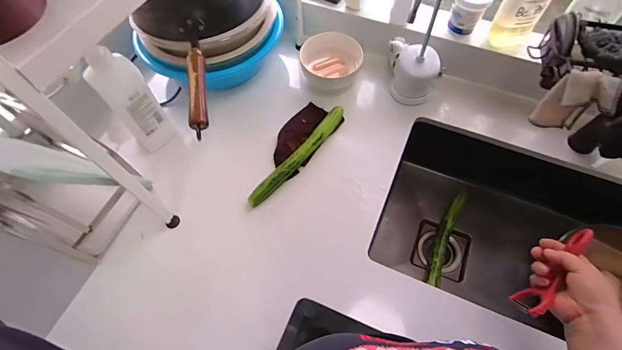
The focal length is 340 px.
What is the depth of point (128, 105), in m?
0.648
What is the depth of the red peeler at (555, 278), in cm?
48.9
